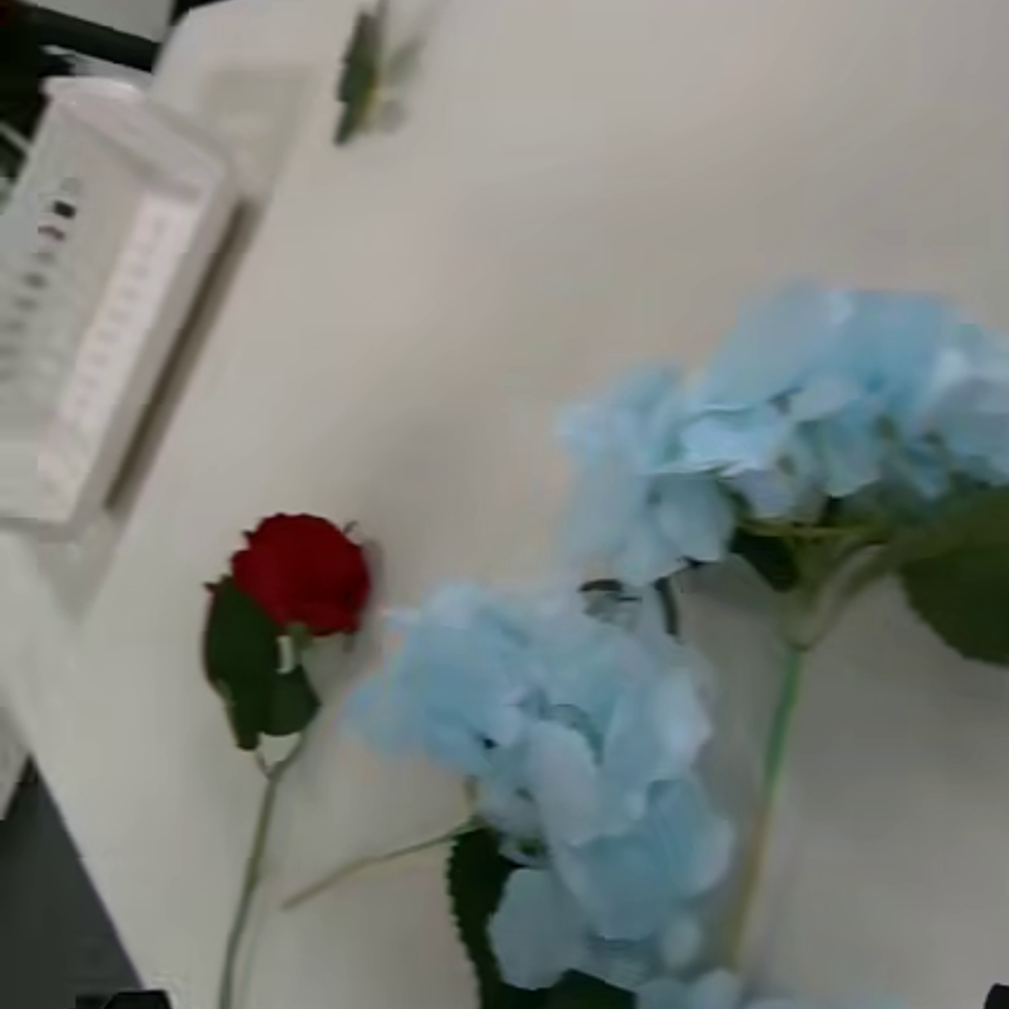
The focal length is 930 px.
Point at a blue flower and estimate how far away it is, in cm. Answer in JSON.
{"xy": [632, 499], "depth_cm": 27.2}
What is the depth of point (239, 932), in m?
0.525
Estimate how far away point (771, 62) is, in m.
0.422
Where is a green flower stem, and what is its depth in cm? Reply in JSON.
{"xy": [790, 684], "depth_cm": 33.6}
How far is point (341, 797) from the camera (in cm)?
49.3
